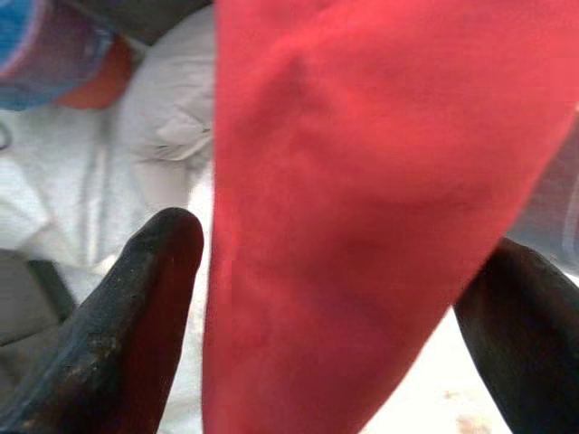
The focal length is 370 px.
- Pixel (472, 241) or pixel (64, 257), farther from camera? Use a full sentence.
- When pixel (472, 241) and pixel (64, 257) are compared by camera distance, the farther is pixel (64, 257).
- Say whether pixel (462, 330) is located less than 15 cm from the camera that shot this.
- yes
- Are the camera and pixel (546, 336) separated by more than 5 cm?
- yes
- What is the distance between the camera and pixel (373, 354)? Use a full sentence.
- From the viewpoint of this photo, pixel (373, 354) is 7.4 cm away.
- Distance from camera to pixel (289, 221): does it exceed 10 cm?
- no
